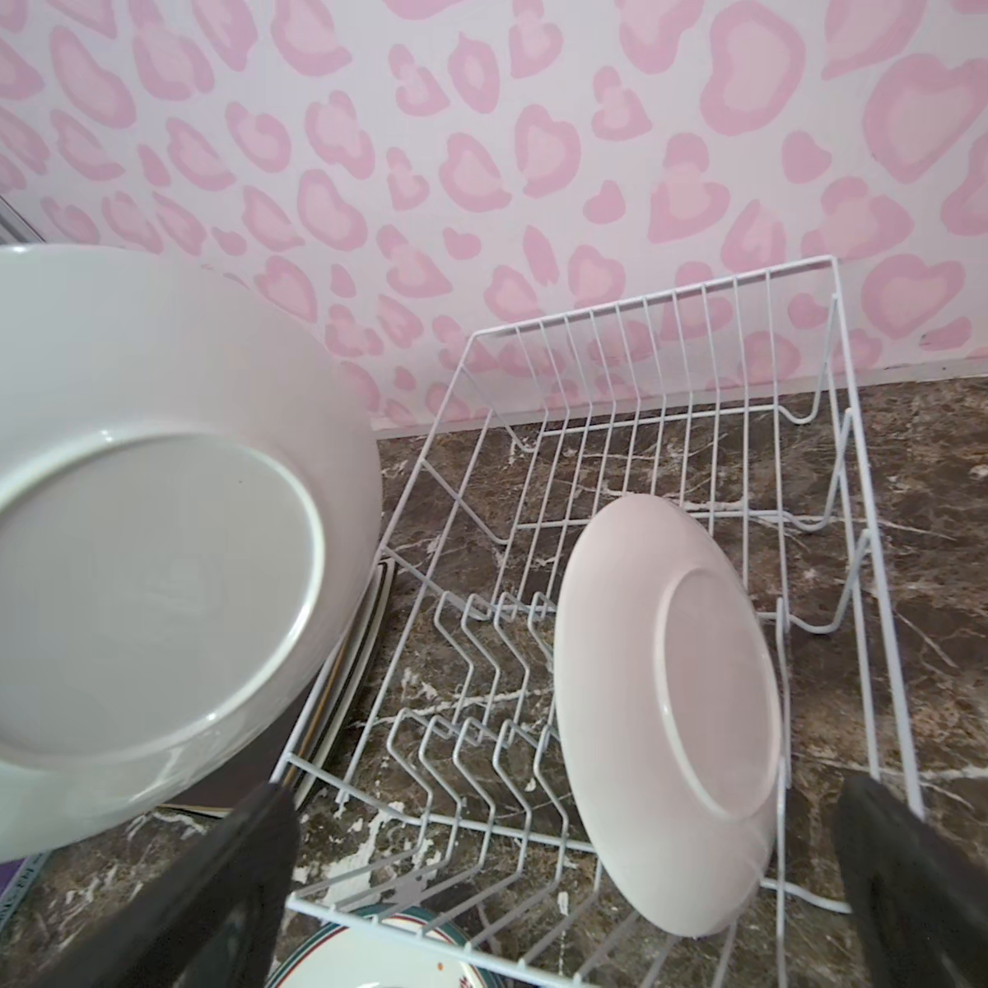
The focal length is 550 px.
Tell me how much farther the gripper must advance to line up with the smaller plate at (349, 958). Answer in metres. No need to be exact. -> 0.12 metres.
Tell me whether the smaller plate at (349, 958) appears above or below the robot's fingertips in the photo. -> Below.
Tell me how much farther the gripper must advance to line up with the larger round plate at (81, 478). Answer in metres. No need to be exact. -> 0.08 metres.
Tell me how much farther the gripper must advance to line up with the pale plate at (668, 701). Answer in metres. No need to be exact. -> 0.12 metres.
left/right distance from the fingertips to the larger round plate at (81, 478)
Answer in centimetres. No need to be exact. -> 13 centimetres left.
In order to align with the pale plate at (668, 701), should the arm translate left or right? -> Right.
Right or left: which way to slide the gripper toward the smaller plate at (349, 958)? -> Left.
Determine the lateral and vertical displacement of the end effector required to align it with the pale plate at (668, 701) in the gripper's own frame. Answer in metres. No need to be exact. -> 0.05 metres right, 0.10 metres down.
